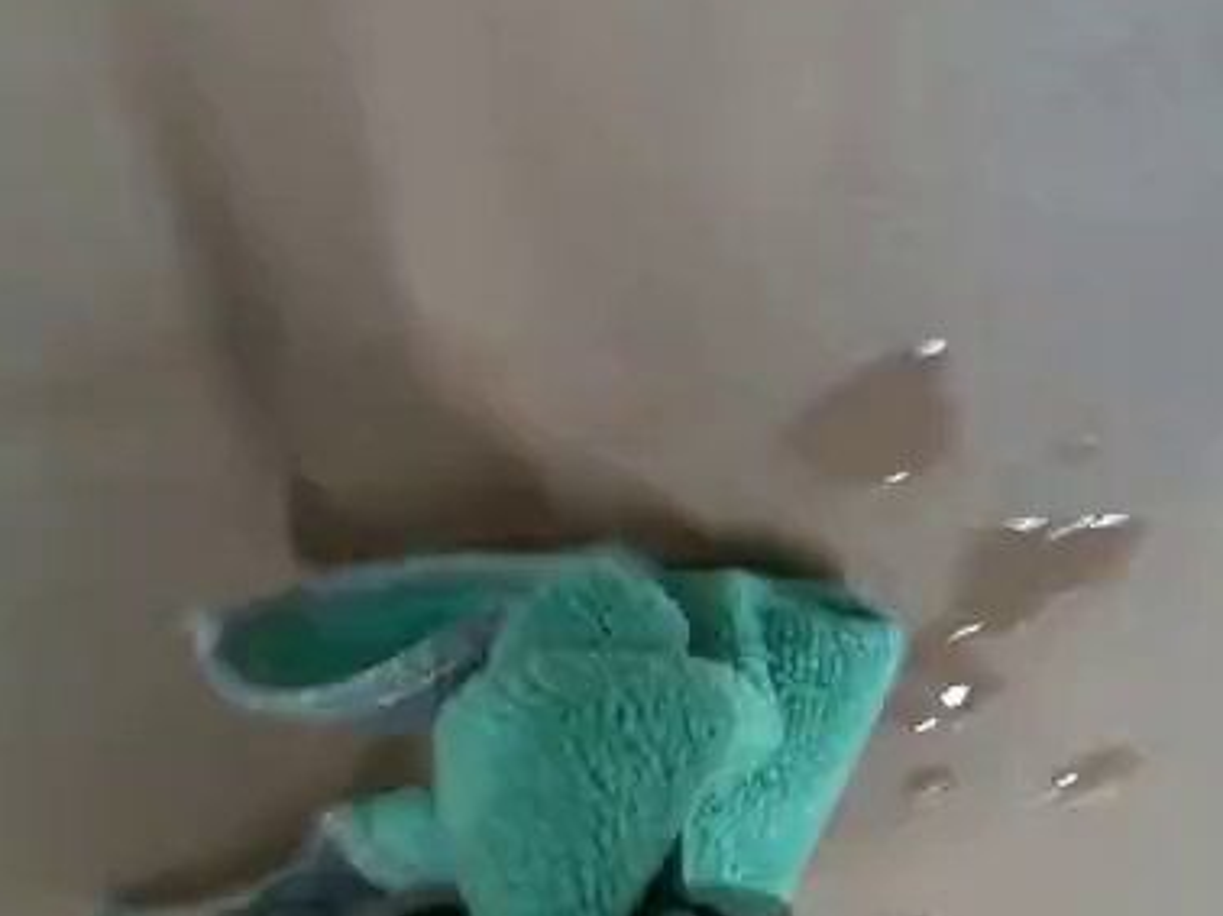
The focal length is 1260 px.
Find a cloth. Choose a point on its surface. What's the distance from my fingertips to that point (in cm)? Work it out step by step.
Where the fingertips would meet: at (599, 816), depth ≈ 15.6 cm
Cloth: at (632, 710), depth ≈ 12.6 cm
Forward = object depth − fingertip depth = 12.6 − 15.6 = -3.0 cm
Right of the fingertips ≈ 0.5 cm
Down from the fingertips ≈ -2.1 cm
Distance = √(forward² + right² + down²) = √((-3.0)² + 0.5² + (-2.1)²) = 3.7 cm
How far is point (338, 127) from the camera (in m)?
0.13
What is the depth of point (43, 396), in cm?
14.6
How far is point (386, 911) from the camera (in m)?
0.16
